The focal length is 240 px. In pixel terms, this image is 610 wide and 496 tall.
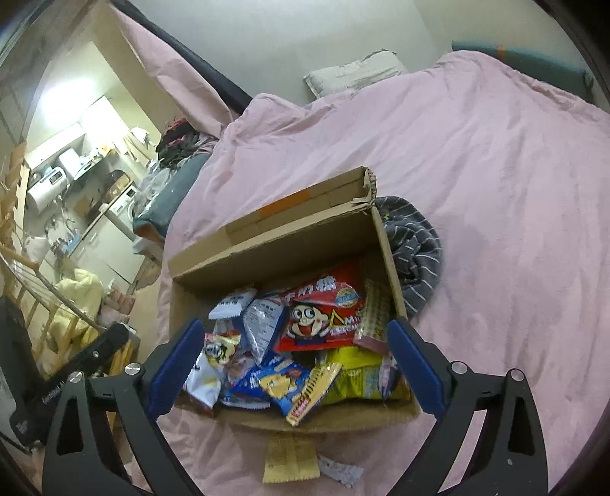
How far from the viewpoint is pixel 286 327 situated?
0.827 feet

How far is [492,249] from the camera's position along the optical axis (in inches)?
8.94

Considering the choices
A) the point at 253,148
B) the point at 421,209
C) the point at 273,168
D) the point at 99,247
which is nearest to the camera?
the point at 421,209

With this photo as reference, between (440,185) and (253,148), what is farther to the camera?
(253,148)

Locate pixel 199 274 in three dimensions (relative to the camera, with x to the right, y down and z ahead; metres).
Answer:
(-0.128, 0.028, 0.295)

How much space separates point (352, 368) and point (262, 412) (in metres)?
0.108

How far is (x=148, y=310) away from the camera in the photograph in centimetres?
166.9

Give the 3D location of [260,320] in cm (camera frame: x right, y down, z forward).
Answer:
(-4.4, 8.1, 28.0)

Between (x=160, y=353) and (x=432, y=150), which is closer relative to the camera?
(x=160, y=353)

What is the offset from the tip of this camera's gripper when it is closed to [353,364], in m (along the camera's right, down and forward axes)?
(0.055, 0.069, 0.074)

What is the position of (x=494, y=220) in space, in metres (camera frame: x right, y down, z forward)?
(0.283, -0.048, 0.242)

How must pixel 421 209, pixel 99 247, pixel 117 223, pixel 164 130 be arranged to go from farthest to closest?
pixel 117 223, pixel 99 247, pixel 164 130, pixel 421 209

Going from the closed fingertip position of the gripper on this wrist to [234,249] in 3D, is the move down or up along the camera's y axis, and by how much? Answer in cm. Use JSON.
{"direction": "up", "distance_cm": 4.2}

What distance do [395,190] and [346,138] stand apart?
1.183ft

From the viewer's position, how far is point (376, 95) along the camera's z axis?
0.701 meters

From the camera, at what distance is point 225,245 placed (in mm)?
442

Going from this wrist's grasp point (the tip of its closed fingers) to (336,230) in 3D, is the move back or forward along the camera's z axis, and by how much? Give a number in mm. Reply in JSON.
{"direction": "forward", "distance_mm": 99}

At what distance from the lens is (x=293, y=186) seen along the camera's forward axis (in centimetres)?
58.4

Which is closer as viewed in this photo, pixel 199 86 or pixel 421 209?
pixel 421 209

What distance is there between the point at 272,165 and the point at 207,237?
0.422 m

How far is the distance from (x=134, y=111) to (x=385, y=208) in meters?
3.536

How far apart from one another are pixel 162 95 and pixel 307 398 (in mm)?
1761

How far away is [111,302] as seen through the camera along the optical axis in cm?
171.2

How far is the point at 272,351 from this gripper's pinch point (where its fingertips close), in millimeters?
157

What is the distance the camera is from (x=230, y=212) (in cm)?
58.9

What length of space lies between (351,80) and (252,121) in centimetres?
72.9

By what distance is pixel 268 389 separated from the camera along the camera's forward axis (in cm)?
19.8
